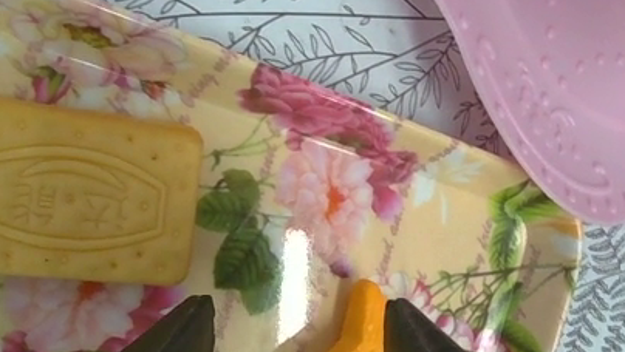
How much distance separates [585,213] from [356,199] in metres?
0.070

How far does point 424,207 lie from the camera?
0.631 ft

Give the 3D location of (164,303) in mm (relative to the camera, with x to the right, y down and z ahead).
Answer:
(-35, 30, 156)

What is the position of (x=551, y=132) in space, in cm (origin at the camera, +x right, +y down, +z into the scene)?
(7.2, -1.3, 20.2)

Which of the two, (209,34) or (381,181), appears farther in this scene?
(381,181)

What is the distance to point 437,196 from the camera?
0.194 m

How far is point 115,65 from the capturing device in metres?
0.146

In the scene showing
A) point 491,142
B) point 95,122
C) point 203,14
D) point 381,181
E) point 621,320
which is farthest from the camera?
point 621,320

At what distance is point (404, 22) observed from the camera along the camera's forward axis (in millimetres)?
188

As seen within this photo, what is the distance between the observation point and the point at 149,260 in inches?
5.71

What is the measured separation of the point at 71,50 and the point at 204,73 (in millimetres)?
28

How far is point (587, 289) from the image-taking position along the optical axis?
9.30 inches

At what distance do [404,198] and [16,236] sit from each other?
10.2cm

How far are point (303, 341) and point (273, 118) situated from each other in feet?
0.197

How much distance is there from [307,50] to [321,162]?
0.029 meters

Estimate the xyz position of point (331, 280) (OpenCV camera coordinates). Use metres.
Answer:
(0.005, 0.028, 0.178)

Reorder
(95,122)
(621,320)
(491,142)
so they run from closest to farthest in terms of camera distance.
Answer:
1. (95,122)
2. (491,142)
3. (621,320)

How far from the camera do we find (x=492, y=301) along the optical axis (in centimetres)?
21.0

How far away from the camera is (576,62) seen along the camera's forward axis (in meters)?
0.215

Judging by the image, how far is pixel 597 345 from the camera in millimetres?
242

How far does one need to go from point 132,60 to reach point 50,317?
59 millimetres

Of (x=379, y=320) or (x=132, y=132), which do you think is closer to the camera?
(x=132, y=132)

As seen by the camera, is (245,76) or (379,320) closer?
(245,76)
